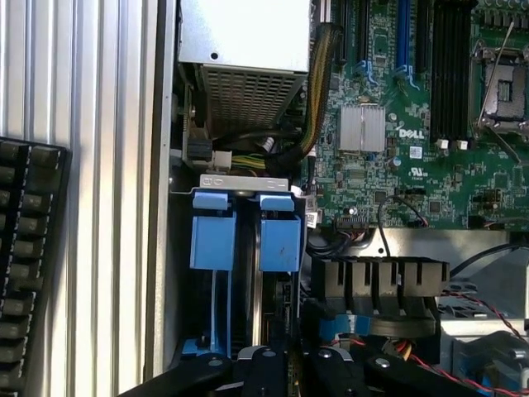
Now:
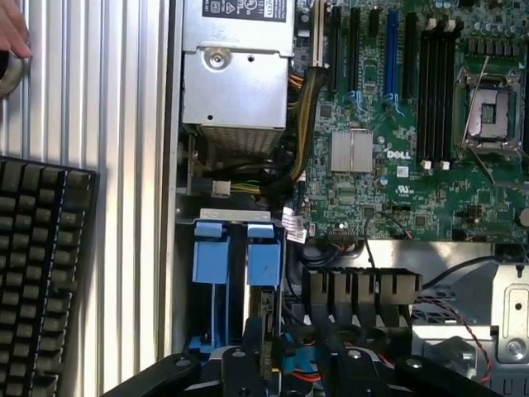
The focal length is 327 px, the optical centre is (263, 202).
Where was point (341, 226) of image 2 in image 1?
[351, 211]
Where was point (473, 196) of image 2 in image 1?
[489, 180]
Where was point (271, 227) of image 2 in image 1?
[289, 197]
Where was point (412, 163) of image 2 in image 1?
[426, 143]
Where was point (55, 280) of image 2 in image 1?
[15, 277]
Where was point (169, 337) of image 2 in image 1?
[160, 338]
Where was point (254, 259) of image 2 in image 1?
[268, 238]
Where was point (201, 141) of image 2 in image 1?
[199, 97]
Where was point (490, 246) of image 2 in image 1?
[506, 234]
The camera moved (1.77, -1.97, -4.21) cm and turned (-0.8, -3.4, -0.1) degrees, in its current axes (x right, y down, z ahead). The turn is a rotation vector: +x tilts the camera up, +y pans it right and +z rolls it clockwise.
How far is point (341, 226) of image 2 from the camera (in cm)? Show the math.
In image 1: (351, 211)
Lens distortion: small
With the camera's turn undone = (351, 211) rotated by (0.8, 3.4, 0.1) degrees = (372, 207)
Disparity in x = 372 − 341 = 31 px
Pixels from centre = 372 − 263 = 109 px
Depth = (focal length × move right − pixels from centre × move ahead) ÷ disparity = (327 × 1.77 − 109 × (-4.21)) ÷ 31 = (578.79 − (-458.89)) ÷ 31 = 1037.68 ÷ 31 = 33.5 cm
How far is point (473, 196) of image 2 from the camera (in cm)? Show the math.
In image 1: (489, 180)
Lens distortion: small
With the camera's turn undone = (489, 180) rotated by (0.8, 3.4, 0.1) degrees = (519, 175)
Disparity in x = 519 − 473 = 46 px
Pixels from centre = 519 − 263 = 256 px
Depth = (focal length × move right − pixels from centre × move ahead) ÷ disparity = (327 × 1.77 − 256 × (-4.21)) ÷ 46 = (578.79 − (-1077.76)) ÷ 46 = 1656.55 ÷ 46 = 36.0 cm
